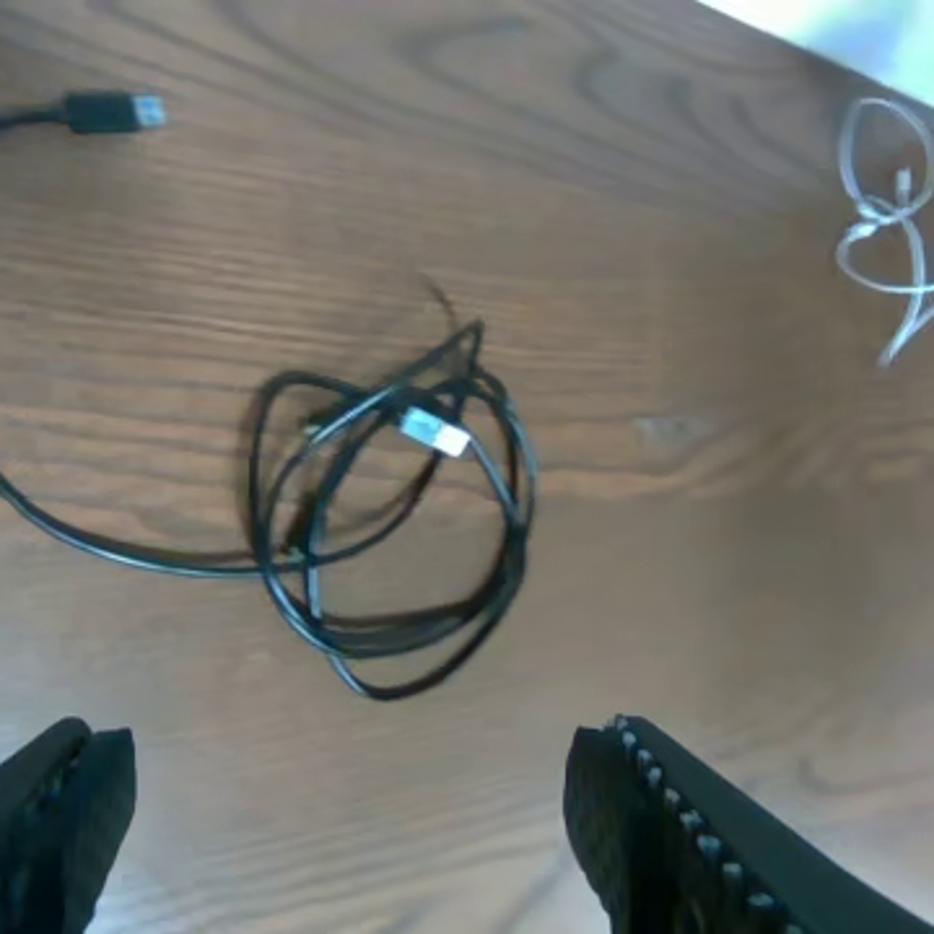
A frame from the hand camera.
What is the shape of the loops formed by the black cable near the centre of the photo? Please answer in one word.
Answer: Round
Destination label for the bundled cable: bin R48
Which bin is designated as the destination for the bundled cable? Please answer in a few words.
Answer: Bin R48
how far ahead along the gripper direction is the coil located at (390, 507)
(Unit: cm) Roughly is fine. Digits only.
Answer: 29
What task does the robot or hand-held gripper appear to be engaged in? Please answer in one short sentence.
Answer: The gripper appears to be positioned to pick up a cable from the table.
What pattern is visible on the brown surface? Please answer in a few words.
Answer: A wood grain pattern
